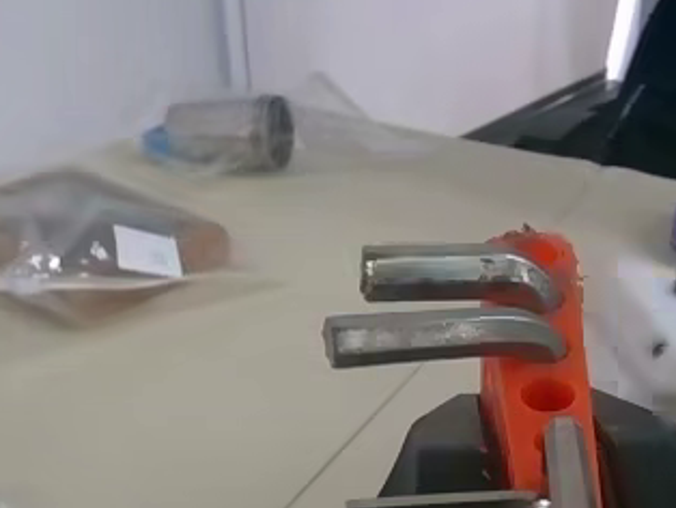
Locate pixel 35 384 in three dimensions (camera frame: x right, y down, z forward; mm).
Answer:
(-153, 68, 449)

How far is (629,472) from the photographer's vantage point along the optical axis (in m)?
0.07

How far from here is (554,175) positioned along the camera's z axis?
72.4cm

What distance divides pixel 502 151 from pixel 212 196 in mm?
263

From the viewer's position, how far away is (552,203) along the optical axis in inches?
26.17

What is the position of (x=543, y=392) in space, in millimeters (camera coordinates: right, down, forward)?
(18, 13, 75)

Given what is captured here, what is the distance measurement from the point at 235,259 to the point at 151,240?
74 millimetres

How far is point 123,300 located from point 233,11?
70.1cm

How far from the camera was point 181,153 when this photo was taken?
72.2 cm

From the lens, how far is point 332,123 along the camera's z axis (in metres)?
0.80

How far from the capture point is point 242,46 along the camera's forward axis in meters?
1.14

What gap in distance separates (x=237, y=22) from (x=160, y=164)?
0.46m

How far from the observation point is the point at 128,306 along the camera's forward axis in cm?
51.0

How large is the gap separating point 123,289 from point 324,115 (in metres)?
0.38

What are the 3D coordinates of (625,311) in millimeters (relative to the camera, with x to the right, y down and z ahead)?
(79, 16, 227)

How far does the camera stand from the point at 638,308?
8.81 inches

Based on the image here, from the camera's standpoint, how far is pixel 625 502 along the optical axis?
6.4cm
